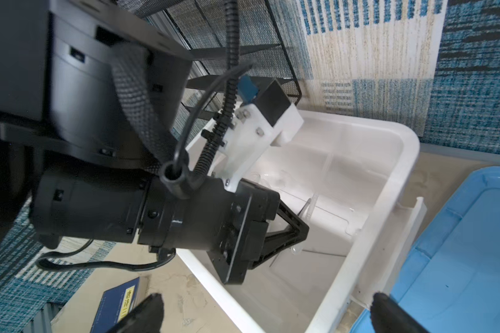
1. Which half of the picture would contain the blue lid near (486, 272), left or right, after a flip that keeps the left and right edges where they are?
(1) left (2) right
(2) right
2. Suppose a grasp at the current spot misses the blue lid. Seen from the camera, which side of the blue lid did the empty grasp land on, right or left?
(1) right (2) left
(2) left
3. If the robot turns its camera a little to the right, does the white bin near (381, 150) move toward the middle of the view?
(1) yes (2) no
(1) yes
